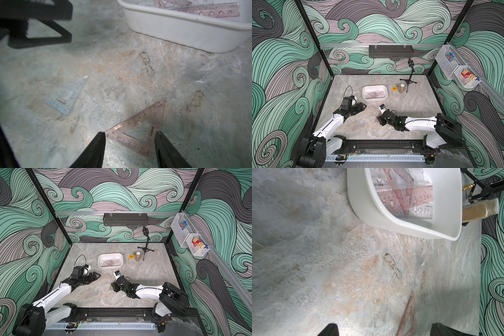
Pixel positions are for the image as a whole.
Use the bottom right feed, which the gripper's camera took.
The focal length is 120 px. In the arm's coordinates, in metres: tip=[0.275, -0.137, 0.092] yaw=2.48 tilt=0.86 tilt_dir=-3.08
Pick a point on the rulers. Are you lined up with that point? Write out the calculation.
Rulers: pixel (401, 184)
Spot straight below the gripper: (341, 304)
Offset right in the picture ~ 0.105 m
Offset up in the picture ~ 0.187 m
Picture right, in the arm's axes = (cos(yaw), sin(yaw)) = (cos(2.48), sin(2.48)) = (-0.789, 0.614)
Picture up, in the arm's axes = (-sin(yaw), cos(yaw)) = (-0.614, -0.789)
Move = offset right * picture right + offset up * picture up = 0.105 * (-0.789, 0.614) + 0.187 * (-0.614, -0.789) = (-0.198, -0.083) m
Goal = tip + move = (0.275, -0.137) + (-0.198, -0.083) = (0.077, -0.220) m
Length of the move = sqrt((-0.198)**2 + (-0.083)**2) = 0.215 m
Lined up (within 0.02 m)? 0.215 >= 0.02, so no
